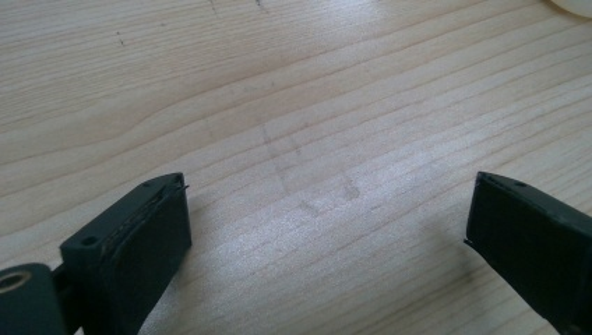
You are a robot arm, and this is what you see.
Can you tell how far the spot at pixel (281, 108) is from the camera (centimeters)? 12.1 centimetres
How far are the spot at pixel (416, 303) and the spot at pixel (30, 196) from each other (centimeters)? 13.3 centimetres
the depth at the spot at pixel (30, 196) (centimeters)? 10.3 centimetres
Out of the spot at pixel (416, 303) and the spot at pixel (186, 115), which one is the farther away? the spot at pixel (186, 115)
